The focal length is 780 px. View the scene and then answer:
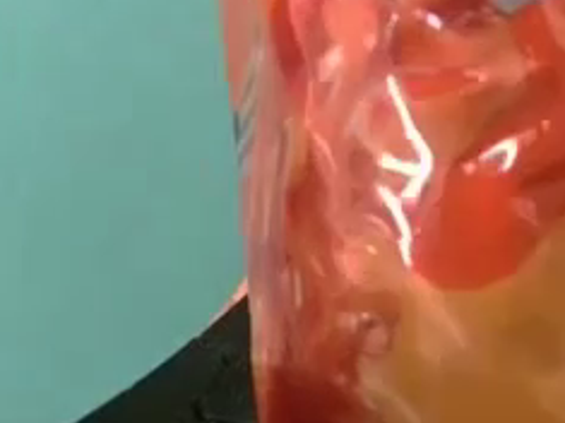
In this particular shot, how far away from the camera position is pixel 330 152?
2.47 inches

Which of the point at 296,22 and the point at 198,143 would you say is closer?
the point at 296,22

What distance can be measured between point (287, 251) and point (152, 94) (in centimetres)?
24.2

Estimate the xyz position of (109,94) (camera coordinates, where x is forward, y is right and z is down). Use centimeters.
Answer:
(30.0, -6.4, -4.5)

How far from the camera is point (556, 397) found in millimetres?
54

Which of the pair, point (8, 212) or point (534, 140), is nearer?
point (534, 140)

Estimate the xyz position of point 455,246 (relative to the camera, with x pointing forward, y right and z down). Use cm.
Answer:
(5.7, 1.3, 0.3)

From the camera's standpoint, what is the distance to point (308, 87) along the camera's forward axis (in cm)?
6.5

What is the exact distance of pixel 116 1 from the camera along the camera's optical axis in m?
0.326

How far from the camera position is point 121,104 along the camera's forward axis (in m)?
0.298

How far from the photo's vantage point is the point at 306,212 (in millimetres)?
64

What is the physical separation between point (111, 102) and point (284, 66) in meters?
0.242

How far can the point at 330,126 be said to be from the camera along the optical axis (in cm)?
6.3

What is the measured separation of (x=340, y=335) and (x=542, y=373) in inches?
0.61

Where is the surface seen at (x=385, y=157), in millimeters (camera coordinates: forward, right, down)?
(60, 8, -4)

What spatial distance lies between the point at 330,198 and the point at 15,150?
0.249 m

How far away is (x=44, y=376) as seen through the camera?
247mm

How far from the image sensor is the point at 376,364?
5.9 centimetres

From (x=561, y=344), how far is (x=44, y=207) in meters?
0.244

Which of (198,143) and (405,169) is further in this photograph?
(198,143)
